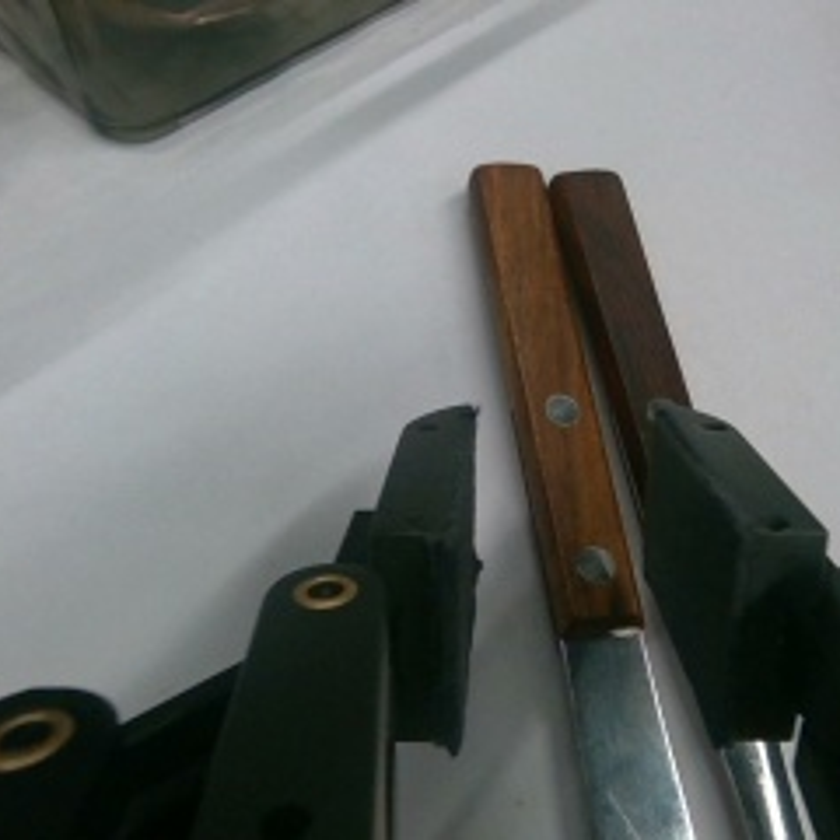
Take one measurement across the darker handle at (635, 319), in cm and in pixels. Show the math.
Real span ≈ 1.5 cm
Endpoints: (590, 334), (663, 311)
Span in pixels = √((663 - 590)² + (334 - 311)²) = 77 px
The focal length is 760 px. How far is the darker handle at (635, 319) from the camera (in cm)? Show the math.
Depth = focal length · real span / span in pixels = 760 · 1.5 / 77 = 14.8 cm
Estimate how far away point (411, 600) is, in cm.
7.5
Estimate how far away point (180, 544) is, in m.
0.121
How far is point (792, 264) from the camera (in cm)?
17.1
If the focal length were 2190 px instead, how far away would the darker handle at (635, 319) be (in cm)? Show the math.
Depth = focal length · real span / span in pixels = 2190 · 1.5 / 77 = 42.7 cm
